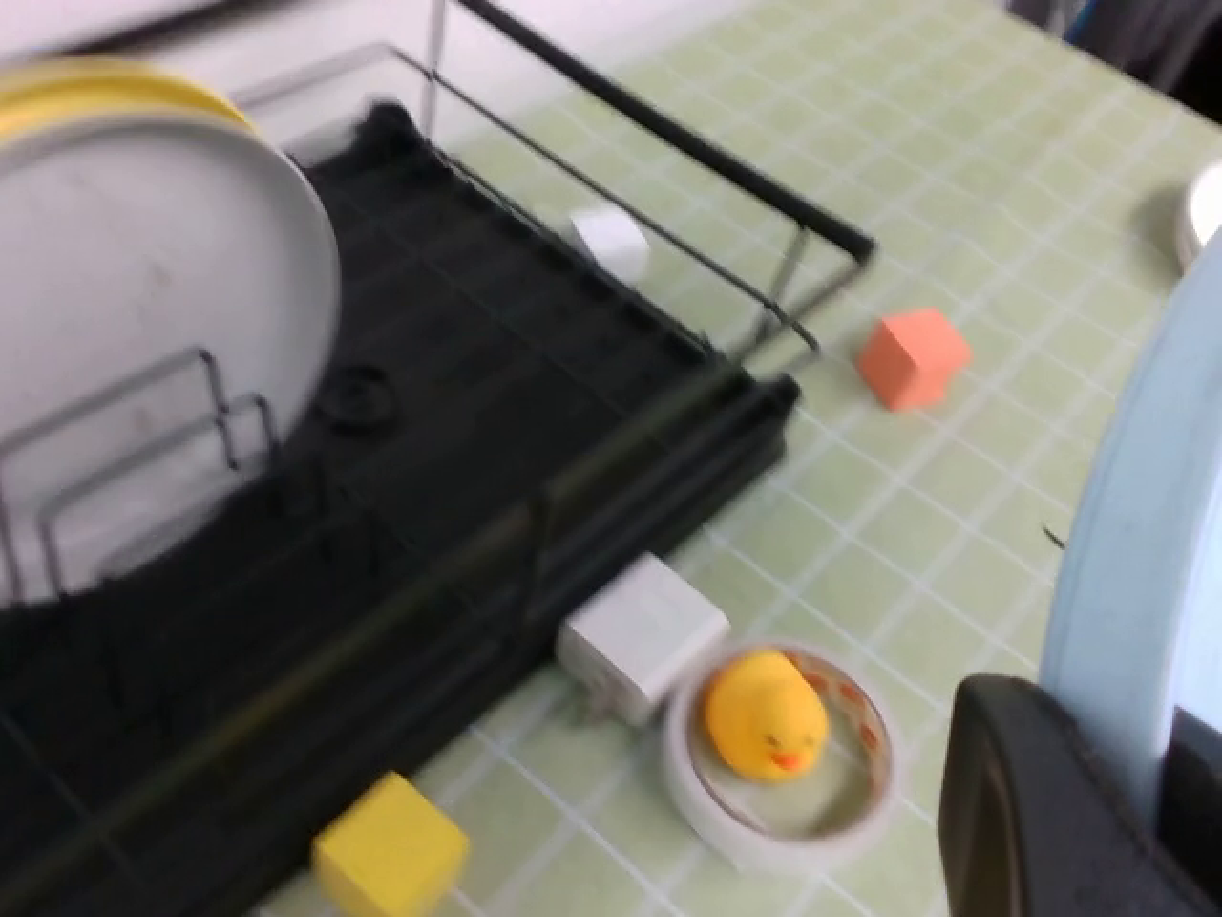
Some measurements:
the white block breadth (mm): 60
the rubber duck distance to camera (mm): 446
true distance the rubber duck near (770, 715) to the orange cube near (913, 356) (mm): 235
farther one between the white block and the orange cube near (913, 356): orange cube
